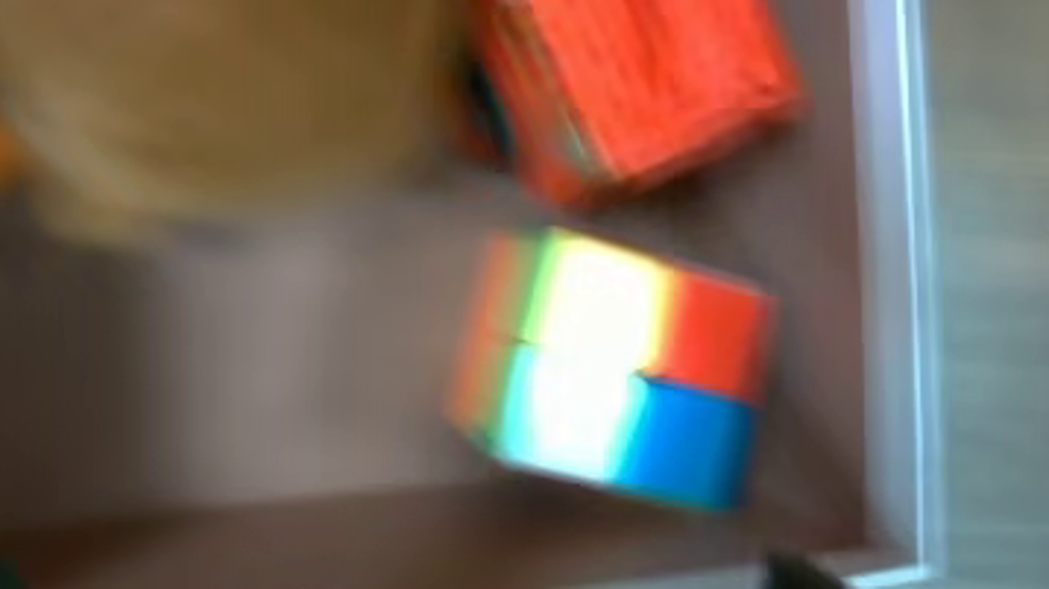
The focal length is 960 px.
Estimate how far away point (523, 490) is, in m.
0.251
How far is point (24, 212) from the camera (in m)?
0.231
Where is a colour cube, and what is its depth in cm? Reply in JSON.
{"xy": [616, 338], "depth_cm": 20.0}
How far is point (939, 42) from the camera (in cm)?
26.8
